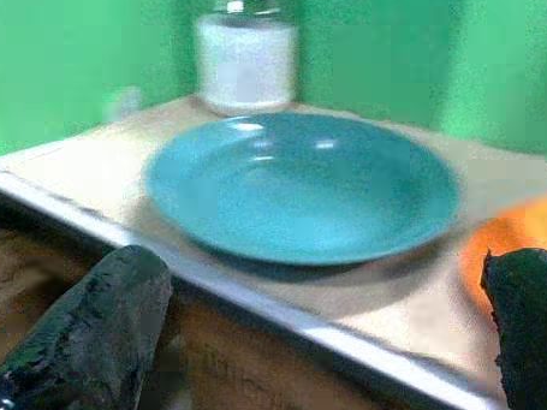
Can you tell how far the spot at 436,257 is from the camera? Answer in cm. 30.9 centimeters.
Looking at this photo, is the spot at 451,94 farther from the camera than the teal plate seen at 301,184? Yes.
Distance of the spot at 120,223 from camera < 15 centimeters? No.
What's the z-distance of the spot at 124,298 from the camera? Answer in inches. 3.1 inches.
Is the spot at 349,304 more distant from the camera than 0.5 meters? No.
